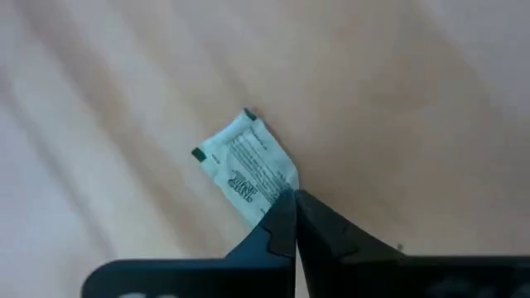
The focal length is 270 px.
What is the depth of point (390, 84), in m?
0.093
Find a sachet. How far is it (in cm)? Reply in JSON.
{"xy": [247, 165], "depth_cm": 11.2}
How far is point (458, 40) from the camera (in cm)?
8.6
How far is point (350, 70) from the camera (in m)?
0.096
